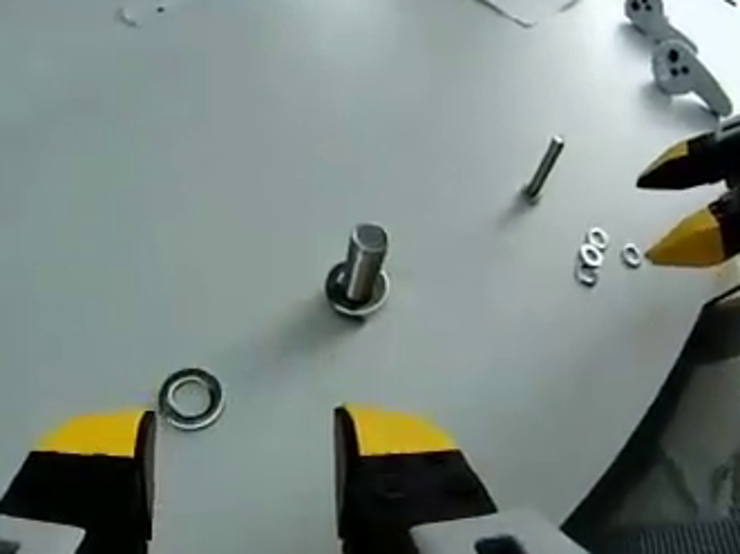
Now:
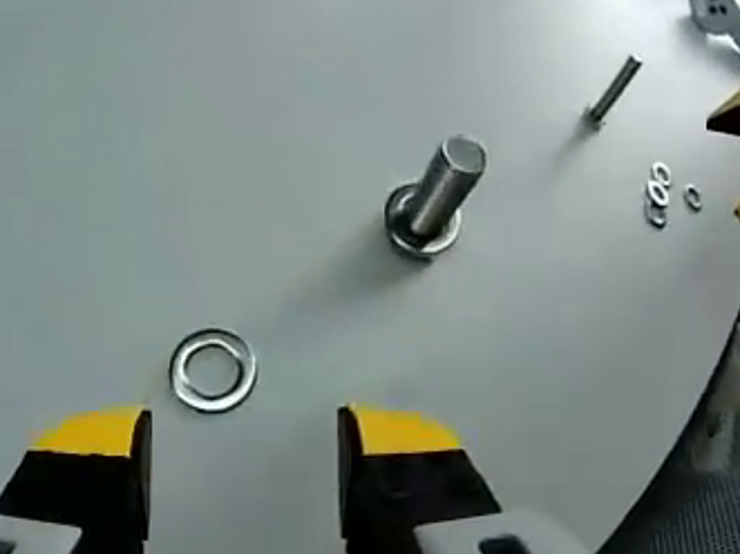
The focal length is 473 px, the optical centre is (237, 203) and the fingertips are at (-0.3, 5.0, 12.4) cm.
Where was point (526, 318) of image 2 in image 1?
[450, 365]
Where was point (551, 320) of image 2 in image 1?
[473, 367]
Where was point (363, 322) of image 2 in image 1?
[308, 368]
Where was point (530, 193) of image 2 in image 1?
[466, 262]
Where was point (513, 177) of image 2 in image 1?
[450, 250]
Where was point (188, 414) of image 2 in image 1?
[175, 431]
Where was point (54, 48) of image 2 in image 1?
[78, 145]
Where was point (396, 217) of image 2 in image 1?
[334, 287]
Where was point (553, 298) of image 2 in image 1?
[476, 349]
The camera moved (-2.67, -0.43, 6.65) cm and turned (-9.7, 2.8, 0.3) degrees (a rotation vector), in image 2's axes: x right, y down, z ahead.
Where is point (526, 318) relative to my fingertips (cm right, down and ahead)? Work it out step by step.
Match in image 1: (450, 365)
Lens distortion: too large to triangulate
Depth by eye ≈ 18.9 cm
Right of the camera ≈ 13.6 cm
Down from the camera ≈ 5.5 cm
From the fingertips = (right, down, depth) − fingertips = (13.6, 5.5, 18.9) − (-0.3, 5.0, 12.4) = (13.9, 0.5, 6.5) cm
Between the fingers? no
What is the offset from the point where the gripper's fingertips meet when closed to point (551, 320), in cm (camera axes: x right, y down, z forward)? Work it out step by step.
Match in image 1: (473, 367)
Lens distortion: too large to triangulate
Depth by eye ≈ 18.7 cm
Right of the camera ≈ 15.1 cm
Down from the camera ≈ 5.7 cm
From the fingertips = (right, down, depth) − fingertips = (15.1, 5.7, 18.7) − (-0.3, 5.0, 12.4) = (15.4, 0.7, 6.3) cm
Between the fingers? no
